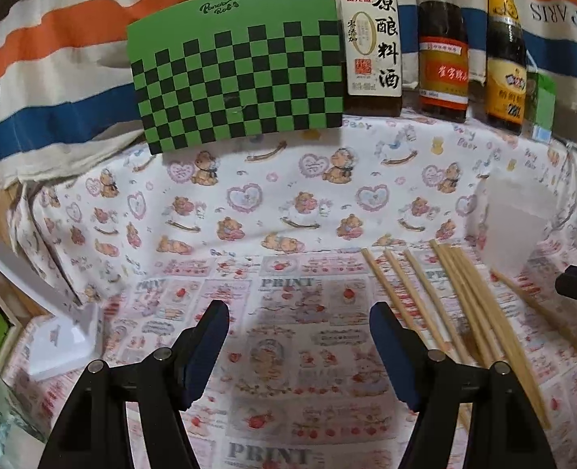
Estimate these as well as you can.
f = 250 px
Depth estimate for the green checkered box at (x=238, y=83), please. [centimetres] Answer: 17
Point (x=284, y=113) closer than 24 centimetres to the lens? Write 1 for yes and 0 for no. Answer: 1
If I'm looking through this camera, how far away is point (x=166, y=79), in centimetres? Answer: 16
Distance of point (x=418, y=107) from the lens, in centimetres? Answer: 25
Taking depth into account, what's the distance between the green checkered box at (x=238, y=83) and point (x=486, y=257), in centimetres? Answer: 31
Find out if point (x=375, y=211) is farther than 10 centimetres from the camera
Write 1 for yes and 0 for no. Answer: 1
